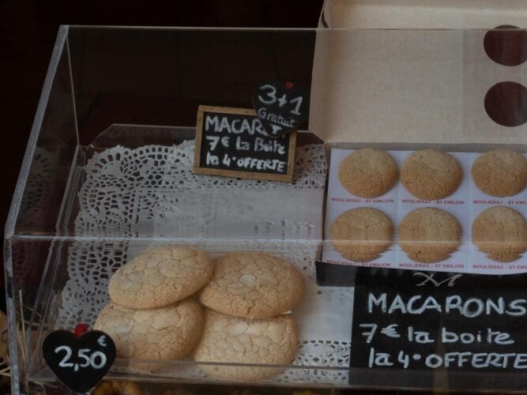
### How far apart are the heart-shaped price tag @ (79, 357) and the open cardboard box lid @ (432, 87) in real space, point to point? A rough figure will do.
393 mm

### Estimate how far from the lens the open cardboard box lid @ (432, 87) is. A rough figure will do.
987 mm

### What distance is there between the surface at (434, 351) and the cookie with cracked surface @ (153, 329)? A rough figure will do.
225 mm

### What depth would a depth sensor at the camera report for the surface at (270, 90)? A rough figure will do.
973 mm

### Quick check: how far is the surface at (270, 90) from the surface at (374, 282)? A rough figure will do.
206 mm

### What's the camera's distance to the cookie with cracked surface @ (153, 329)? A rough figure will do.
869 mm

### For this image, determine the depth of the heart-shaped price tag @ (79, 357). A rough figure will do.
849 mm

